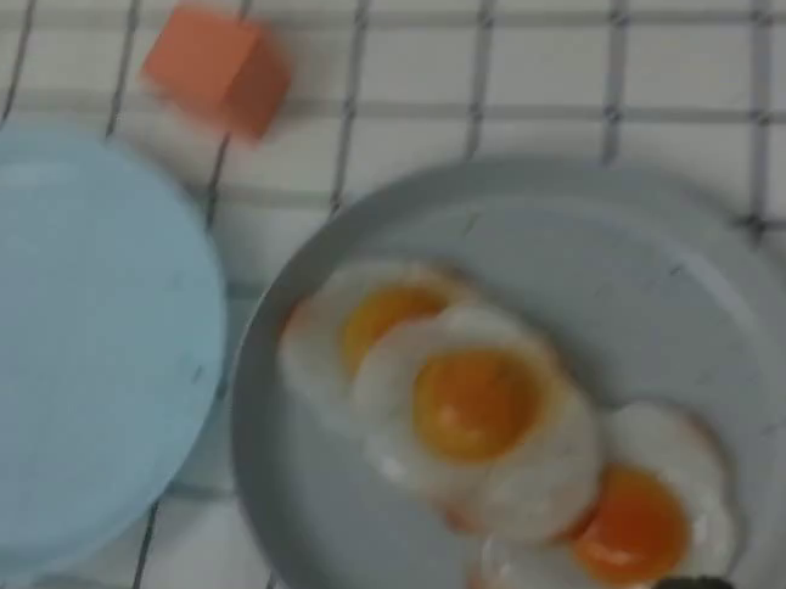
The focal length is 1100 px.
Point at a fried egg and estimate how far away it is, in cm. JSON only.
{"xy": [471, 403], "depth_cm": 34.2}
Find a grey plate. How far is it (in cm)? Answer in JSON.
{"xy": [584, 242], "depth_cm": 37.0}
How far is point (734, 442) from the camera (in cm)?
34.0
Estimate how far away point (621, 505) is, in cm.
33.3
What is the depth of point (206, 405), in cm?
38.1
